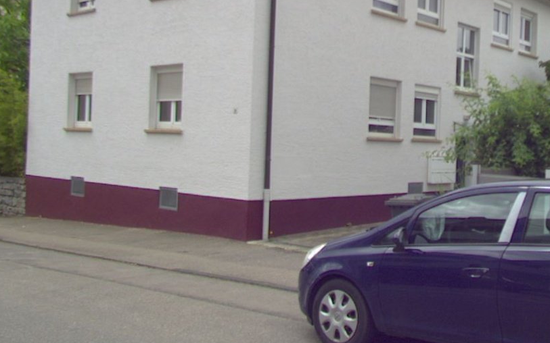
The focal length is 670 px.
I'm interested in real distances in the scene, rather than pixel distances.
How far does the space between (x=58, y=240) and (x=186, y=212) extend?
2.62 metres

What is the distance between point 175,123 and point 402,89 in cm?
545

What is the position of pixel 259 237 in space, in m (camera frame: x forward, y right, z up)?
(13.23, -0.26, -1.23)

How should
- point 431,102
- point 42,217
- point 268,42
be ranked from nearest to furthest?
point 268,42 < point 431,102 < point 42,217

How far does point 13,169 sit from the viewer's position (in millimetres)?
20756

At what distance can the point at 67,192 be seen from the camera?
18.2 metres

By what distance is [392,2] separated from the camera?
16.1m

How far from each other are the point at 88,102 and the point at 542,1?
14302 mm

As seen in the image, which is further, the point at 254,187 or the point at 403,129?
the point at 403,129

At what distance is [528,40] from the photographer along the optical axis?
2120 cm

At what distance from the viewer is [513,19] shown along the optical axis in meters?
20.0

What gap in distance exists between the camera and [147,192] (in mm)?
15511

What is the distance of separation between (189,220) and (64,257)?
2660mm

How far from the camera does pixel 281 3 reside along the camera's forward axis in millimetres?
13338

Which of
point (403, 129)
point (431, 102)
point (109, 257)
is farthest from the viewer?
point (431, 102)

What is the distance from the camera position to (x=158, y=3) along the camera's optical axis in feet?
49.7

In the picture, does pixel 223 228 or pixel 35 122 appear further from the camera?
pixel 35 122

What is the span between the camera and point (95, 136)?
17.1m

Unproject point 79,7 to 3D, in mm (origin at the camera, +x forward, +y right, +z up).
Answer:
(18186, -5006, 4162)

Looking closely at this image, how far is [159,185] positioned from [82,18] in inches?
206

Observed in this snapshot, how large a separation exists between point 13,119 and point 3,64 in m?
1.97

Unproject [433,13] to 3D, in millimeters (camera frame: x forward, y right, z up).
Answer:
(17202, 4188, 4042)
